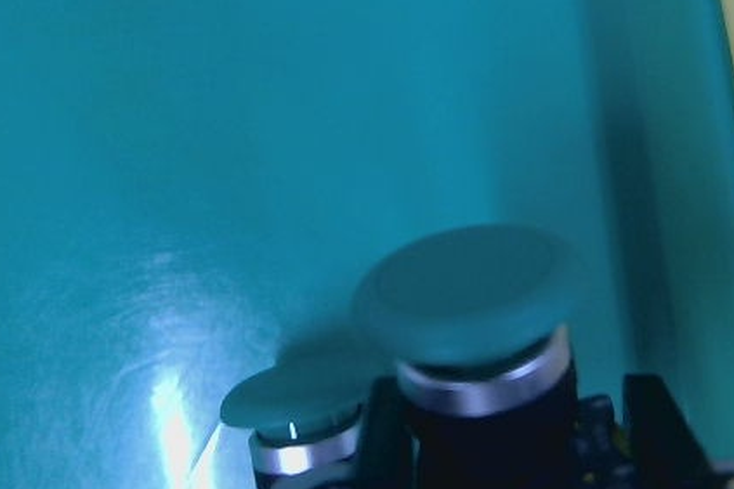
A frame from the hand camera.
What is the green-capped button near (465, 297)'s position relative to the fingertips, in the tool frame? Left by 10 mm, up by 31 mm, back by 17 mm.
